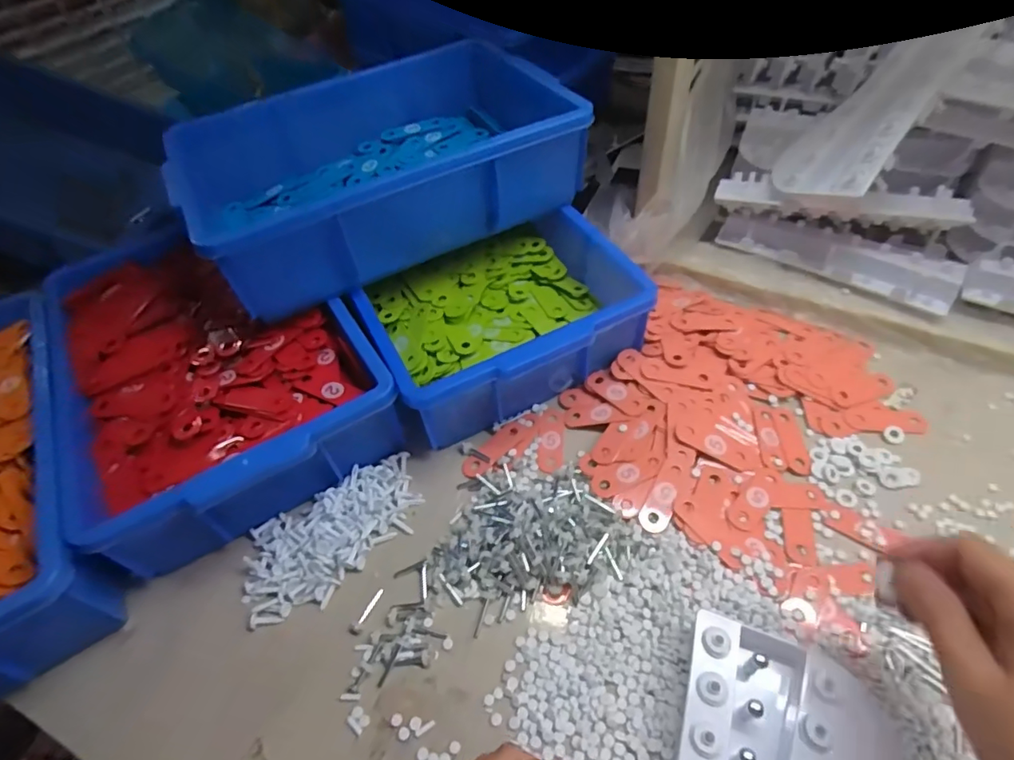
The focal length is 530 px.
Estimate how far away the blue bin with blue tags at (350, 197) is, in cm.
55.2
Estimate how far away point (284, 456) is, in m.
0.462
